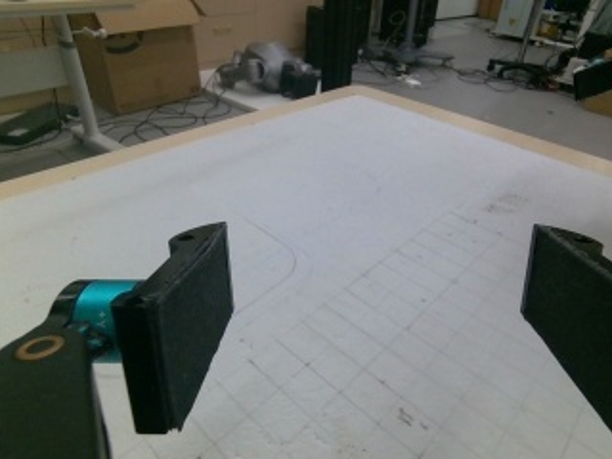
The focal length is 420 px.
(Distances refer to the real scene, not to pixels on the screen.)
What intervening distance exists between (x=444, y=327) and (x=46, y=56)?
1.896 meters

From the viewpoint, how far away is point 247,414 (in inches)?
7.94

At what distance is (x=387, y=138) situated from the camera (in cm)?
48.2

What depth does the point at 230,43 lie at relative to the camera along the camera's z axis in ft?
9.372

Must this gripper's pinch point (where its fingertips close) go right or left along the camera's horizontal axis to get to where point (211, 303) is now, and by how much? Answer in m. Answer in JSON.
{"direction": "left", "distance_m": 0.038}

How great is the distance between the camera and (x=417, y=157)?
44.2cm

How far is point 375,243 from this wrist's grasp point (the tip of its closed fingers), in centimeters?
20.5

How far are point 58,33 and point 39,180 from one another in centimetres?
155.7

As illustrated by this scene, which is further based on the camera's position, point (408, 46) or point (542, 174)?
point (408, 46)

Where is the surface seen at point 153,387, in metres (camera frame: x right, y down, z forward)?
(-0.025, 0.026, 0.070)

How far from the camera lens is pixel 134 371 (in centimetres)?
7.0

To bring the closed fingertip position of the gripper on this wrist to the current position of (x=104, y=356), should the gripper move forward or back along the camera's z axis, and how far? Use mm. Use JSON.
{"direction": "back", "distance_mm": 35}

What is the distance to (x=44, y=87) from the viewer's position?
1685mm

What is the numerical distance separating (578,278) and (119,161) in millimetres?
422

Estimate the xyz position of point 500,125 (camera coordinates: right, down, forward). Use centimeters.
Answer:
(113.8, -61.1, 234.7)

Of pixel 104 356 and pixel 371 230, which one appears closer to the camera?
pixel 104 356

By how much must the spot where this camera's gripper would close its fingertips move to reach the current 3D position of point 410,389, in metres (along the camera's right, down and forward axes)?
(0.036, 0.076, 0.100)

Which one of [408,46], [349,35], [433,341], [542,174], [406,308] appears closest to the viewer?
[433,341]

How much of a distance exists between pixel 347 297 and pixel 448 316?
0.213ft

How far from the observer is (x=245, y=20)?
9.417 feet

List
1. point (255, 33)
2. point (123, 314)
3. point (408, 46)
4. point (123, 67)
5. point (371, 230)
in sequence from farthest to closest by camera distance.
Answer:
1. point (408, 46)
2. point (255, 33)
3. point (123, 67)
4. point (371, 230)
5. point (123, 314)

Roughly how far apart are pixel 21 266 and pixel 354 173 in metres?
0.276

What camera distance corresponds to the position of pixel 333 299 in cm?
26.6

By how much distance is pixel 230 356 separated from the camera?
22.9 cm

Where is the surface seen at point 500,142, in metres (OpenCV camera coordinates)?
(0.236, -0.106, 0.486)

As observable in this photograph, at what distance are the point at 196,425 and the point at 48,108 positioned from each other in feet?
7.812
